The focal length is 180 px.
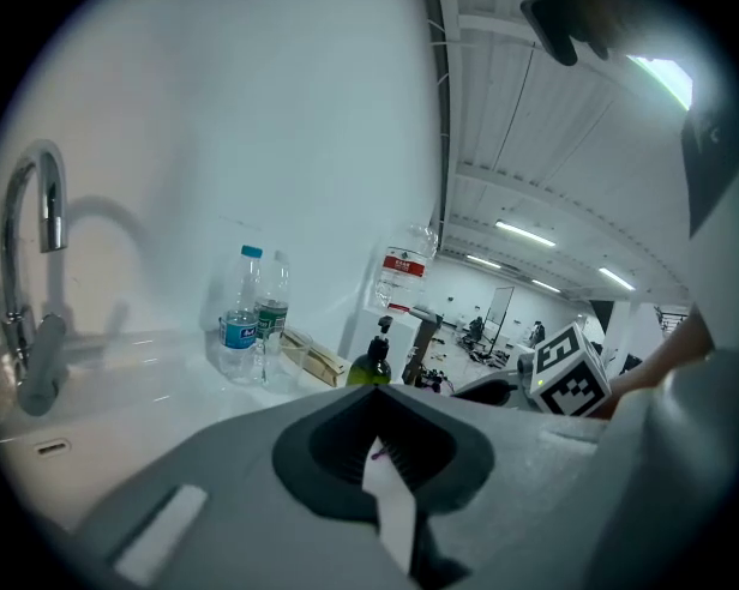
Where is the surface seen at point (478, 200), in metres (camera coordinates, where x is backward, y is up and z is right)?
(-2.703, 1.681, 1.922)

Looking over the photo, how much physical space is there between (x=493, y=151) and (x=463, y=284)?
3290mm

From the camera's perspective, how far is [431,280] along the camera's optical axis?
4.546 m

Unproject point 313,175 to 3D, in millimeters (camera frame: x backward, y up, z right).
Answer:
(-407, 308, -145)

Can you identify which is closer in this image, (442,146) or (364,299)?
(364,299)

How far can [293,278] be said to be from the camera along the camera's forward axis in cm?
47.9

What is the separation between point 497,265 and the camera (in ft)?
13.156

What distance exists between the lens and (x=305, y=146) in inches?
13.50

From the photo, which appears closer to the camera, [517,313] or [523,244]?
[523,244]

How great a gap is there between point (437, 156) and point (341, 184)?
6.175ft

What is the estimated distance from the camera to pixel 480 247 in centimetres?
413.9

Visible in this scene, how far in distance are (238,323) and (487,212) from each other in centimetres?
399.5

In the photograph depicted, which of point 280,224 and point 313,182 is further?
point 313,182

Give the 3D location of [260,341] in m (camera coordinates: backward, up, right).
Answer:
(-0.305, -0.086, -0.203)

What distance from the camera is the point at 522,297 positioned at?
4.033m

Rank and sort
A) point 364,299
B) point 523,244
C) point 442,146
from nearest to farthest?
point 364,299, point 442,146, point 523,244

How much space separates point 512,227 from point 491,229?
3.259 ft

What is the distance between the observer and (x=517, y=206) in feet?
7.599

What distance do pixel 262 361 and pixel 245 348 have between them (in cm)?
3.5

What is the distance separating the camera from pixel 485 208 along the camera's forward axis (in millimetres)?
2821

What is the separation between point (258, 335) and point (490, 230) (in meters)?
4.477

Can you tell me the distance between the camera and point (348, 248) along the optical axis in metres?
0.699

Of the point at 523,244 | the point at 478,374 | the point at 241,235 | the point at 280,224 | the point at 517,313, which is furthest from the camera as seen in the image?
the point at 517,313
